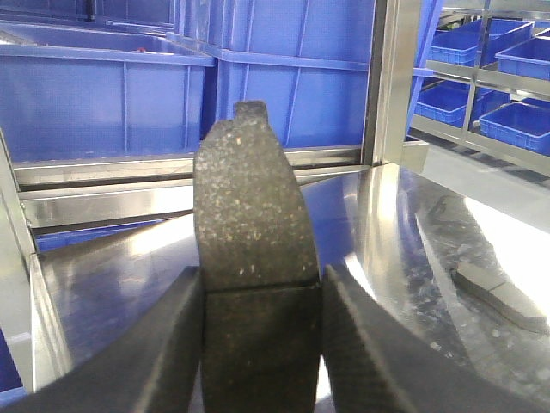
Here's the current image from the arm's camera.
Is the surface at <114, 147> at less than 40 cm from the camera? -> Nope.
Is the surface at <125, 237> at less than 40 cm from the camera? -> Nope.
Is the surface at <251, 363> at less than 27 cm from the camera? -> Yep.
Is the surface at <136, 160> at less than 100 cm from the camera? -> Yep.
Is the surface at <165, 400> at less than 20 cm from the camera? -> Yep.
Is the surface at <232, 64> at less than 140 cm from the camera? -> Yep.
